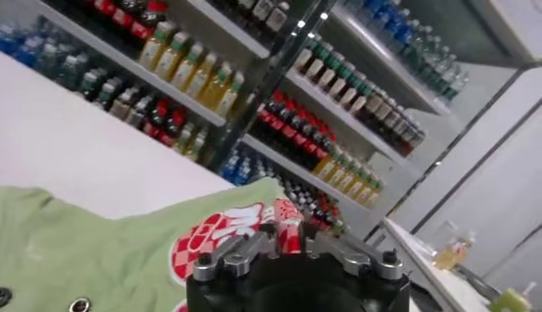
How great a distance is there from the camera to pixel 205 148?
133.3 centimetres

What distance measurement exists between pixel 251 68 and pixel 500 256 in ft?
10.271

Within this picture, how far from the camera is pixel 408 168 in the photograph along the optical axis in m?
1.560

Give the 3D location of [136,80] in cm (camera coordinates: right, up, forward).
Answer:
(-65.9, 38.9, 136.3)

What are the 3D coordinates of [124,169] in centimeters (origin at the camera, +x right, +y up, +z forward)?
(-21.3, -1.4, 40.2)

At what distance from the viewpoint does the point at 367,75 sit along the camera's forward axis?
5.524 ft

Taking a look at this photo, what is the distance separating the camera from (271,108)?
4.298 feet

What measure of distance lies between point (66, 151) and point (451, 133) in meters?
1.641

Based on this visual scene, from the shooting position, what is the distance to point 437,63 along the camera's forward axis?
4.601ft

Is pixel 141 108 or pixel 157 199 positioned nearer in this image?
pixel 157 199

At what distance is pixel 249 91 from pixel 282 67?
17.2 cm

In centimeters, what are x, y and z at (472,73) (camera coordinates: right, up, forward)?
(114.5, 49.3, 157.0)

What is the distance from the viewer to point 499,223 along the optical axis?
2603 millimetres

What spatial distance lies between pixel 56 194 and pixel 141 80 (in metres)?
1.216

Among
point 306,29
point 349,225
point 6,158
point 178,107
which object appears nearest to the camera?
point 6,158

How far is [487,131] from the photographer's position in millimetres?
2254

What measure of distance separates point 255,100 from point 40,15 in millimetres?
1065

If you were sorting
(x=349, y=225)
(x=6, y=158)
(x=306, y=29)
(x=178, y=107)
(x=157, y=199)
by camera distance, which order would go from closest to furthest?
(x=6, y=158), (x=157, y=199), (x=306, y=29), (x=178, y=107), (x=349, y=225)

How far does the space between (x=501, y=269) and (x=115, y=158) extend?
136.30 inches

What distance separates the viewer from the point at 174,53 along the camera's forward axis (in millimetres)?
1152

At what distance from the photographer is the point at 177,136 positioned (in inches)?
50.72

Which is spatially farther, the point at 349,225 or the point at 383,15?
the point at 349,225

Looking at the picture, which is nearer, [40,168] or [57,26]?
[40,168]
